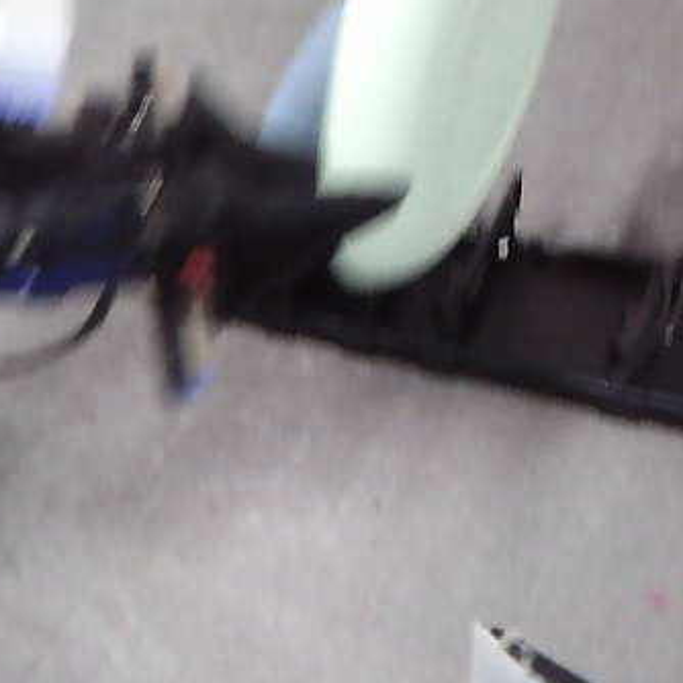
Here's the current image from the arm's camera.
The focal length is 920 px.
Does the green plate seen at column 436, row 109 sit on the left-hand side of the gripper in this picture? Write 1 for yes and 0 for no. 0
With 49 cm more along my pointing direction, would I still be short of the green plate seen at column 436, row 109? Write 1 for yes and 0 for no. 0
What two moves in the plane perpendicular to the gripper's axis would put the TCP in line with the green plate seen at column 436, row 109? right by 7.7 cm, up by 7.4 cm
